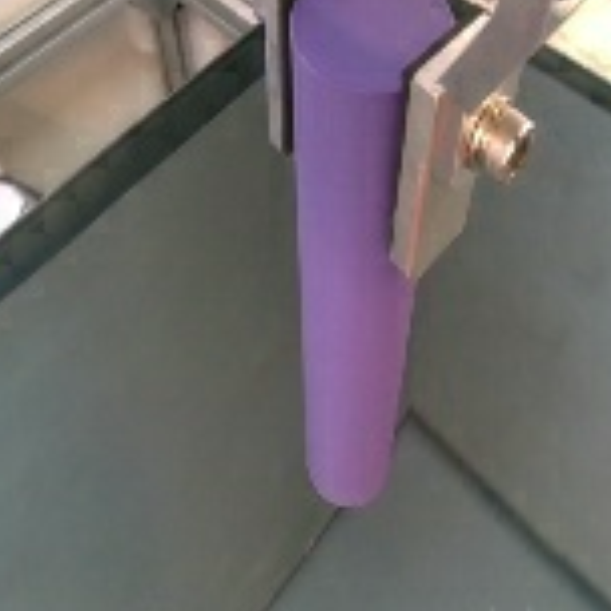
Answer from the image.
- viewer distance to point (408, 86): 121 mm
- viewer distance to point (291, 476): 408 mm
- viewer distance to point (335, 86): 120 mm
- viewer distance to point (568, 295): 400 mm
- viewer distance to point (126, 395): 355 mm
